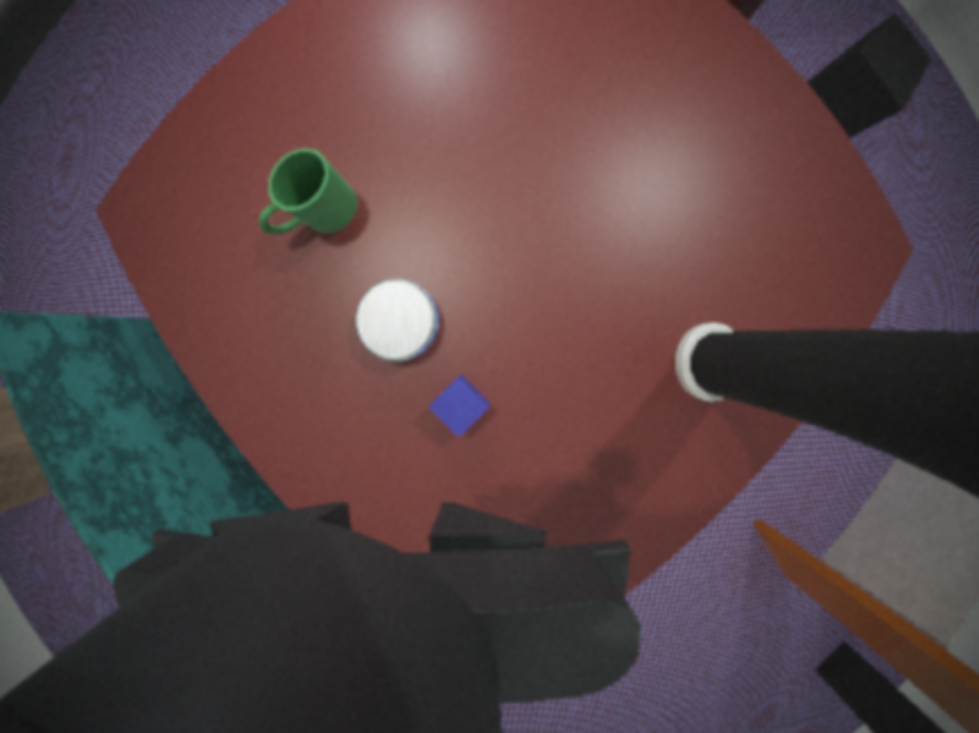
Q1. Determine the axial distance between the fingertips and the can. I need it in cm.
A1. 28.7

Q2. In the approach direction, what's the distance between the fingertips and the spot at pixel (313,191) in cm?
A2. 31.5

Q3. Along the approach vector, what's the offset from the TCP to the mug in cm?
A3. 28.8

